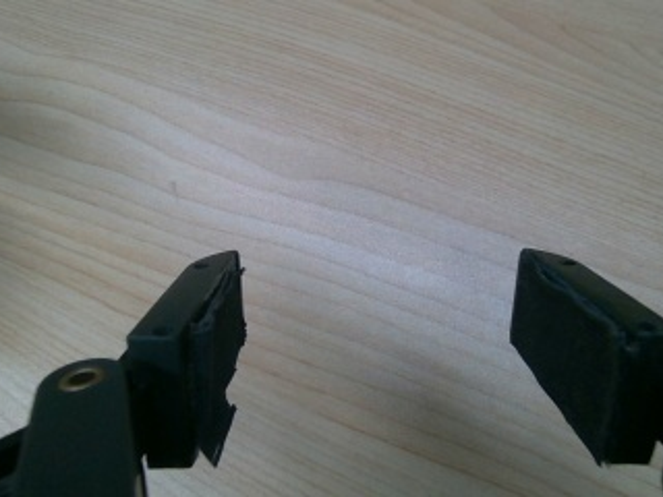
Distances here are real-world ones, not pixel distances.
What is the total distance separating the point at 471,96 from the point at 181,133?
0.377 ft

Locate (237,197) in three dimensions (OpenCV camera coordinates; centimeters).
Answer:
(-3.4, -1.8, 16.3)

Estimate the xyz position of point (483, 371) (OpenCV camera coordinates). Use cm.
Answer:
(4.6, 3.7, 13.5)

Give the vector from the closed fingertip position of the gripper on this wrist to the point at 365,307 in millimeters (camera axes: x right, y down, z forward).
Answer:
(0, 10, 33)

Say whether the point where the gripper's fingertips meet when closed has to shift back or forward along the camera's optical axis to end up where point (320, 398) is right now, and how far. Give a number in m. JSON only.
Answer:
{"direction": "forward", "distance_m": 0.022}

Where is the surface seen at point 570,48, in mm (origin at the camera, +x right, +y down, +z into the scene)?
(100, -84, 185)

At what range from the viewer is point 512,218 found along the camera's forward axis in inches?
6.12

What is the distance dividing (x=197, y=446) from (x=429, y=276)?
0.096 m

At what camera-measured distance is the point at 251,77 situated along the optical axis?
0.186m

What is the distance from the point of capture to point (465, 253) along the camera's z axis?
151mm

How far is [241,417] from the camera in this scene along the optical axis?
13.3cm

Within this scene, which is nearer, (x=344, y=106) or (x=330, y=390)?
(x=330, y=390)

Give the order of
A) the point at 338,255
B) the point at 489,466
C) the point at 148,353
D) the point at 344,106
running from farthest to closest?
the point at 344,106, the point at 338,255, the point at 489,466, the point at 148,353

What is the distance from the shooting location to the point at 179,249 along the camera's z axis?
15.6cm

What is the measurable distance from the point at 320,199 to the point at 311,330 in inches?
1.86

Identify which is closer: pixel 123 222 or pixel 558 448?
pixel 558 448

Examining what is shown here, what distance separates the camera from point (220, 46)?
19.4 cm

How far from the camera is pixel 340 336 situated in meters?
0.141

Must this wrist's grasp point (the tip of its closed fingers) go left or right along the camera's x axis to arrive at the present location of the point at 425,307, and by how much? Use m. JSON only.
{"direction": "right", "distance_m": 0.020}

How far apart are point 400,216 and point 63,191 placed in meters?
0.125

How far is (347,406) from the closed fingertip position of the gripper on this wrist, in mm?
44

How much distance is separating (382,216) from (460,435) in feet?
0.243

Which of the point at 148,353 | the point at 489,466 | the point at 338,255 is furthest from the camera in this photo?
the point at 338,255

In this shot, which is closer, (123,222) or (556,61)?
(123,222)

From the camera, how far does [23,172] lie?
0.563ft

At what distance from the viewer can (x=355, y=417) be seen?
13.2cm

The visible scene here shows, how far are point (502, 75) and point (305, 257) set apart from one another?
0.364ft
